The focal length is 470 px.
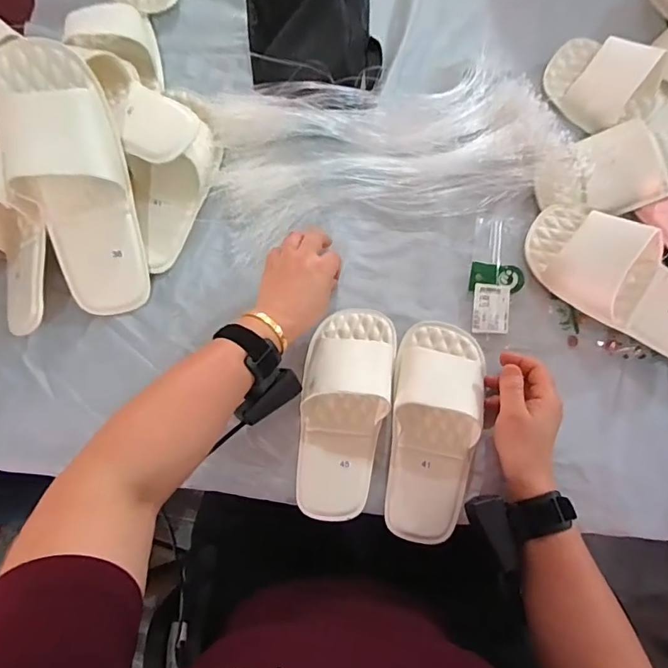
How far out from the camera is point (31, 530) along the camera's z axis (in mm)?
290

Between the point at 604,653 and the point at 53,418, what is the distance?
60.8 centimetres

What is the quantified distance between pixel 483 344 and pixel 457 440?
11.8 cm

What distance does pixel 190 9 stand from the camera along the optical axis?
725 millimetres

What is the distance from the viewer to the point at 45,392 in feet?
1.818

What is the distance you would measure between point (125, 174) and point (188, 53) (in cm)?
24.7

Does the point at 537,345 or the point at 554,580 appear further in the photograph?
the point at 537,345

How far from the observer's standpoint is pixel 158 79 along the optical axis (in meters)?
0.673

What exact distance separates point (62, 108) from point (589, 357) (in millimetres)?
619

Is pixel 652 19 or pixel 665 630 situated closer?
pixel 652 19

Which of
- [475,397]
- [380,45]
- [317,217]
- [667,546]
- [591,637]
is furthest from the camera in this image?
[667,546]

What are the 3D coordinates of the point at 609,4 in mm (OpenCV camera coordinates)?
(391, -457, 740)

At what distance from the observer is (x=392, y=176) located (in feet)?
1.993

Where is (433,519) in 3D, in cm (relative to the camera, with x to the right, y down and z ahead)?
(10.5, 19.8, 47.5)

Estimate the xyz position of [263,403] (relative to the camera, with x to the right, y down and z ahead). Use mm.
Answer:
(-72, 74, 477)

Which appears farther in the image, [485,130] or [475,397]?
[485,130]

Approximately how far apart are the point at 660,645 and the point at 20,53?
166.5 cm

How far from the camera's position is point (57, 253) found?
0.554 m

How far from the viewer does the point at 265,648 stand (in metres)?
0.280

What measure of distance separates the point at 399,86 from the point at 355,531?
572mm

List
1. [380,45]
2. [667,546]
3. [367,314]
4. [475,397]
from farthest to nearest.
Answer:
[667,546]
[380,45]
[367,314]
[475,397]

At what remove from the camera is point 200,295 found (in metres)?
0.579

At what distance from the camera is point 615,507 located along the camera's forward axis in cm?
49.1
